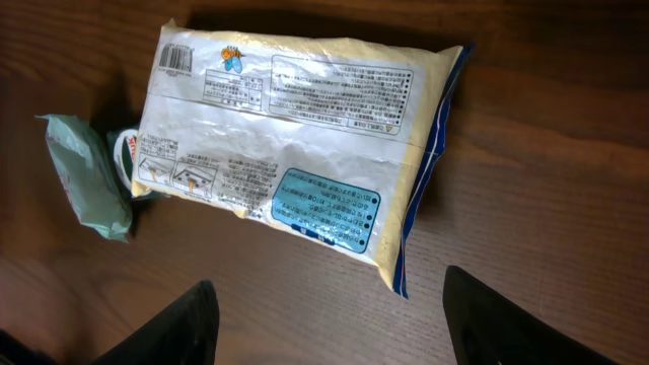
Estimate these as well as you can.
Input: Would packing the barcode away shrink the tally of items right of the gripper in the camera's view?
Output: no
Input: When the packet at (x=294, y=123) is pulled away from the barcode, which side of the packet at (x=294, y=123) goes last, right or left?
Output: left
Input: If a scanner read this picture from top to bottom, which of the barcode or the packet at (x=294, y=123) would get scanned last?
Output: the packet
